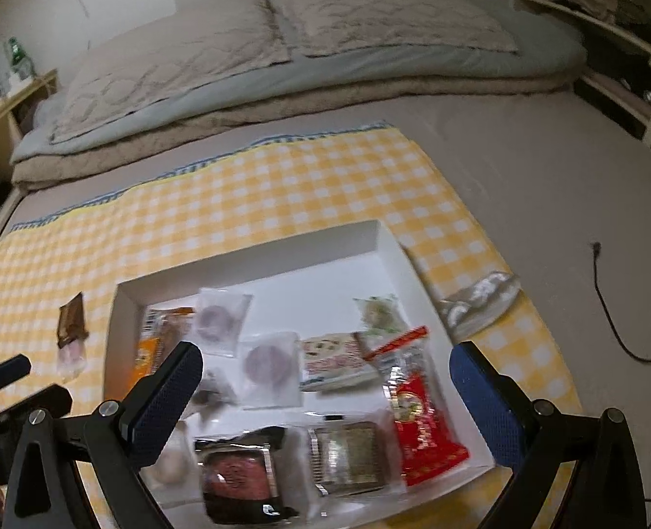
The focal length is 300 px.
* **depth to pixel (285, 361):** 0.260 m.
* **depth to pixel (462, 218):** 0.348 m.
* **depth to pixel (420, 346):** 0.231 m.
